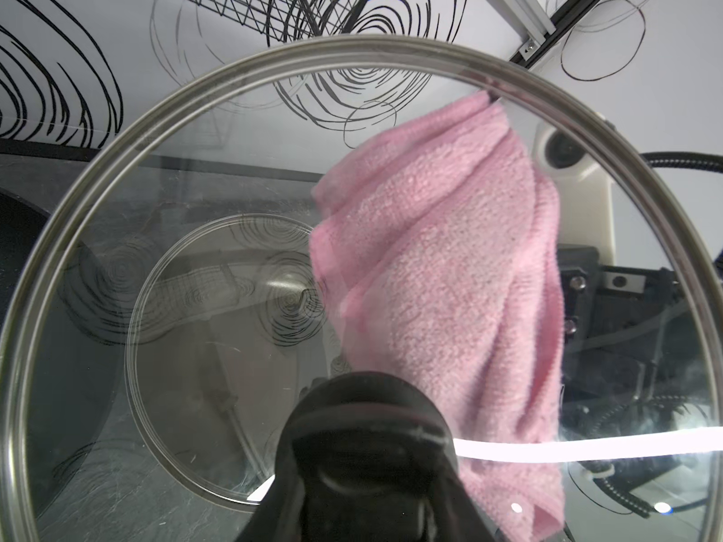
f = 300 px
- I'd like the distance from the camera to the point at [463, 212].
[1] 54.3 cm [2] 11.7 cm [3] 5.4 cm [4] 25.2 cm
- [2]
- Measure the straight-line distance from the point at [463, 212] to the point at [17, 211].
[1] 18.5 cm [2] 37.2 cm [3] 9.2 cm
- [2]
- Which is at a greater distance from the camera, the point at [224, 17] or the point at [528, 344]?
[1] the point at [528, 344] [2] the point at [224, 17]
- [2]
- From the camera's point of view, which is nearer: the point at [414, 230] or the point at [668, 86]?
[1] the point at [414, 230] [2] the point at [668, 86]
- [1]
- Can you tell if the point at [17, 211] is closer to the camera than the point at [659, 58]?
[1] No [2] Yes
- [2]
- I'd like to know the distance between the point at [224, 17] and the point at [659, 58].
[1] 65.1 cm [2] 244.2 cm [3] 33.7 cm [4] 126.1 cm
- [1]
